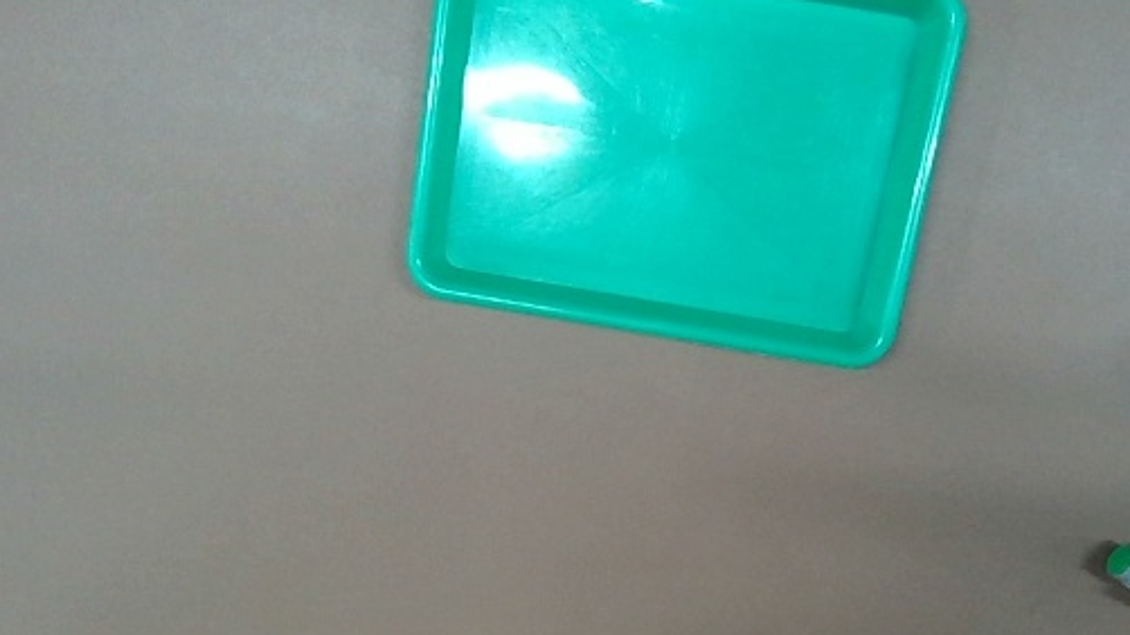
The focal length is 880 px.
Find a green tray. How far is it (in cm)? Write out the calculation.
Location: (687, 138)
Edge pixels: (426, 100), (931, 178)
Span in pixels = sqrt((931 - 426)^2 + (178 - 100)^2) = 511 px
Real span: about 33.7 cm
Depth = focal length * real span / span in pixels = 880 * 33.7 / 511 = 58.0 cm
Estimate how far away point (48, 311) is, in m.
0.644
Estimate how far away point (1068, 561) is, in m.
0.643
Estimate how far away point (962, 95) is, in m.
0.578
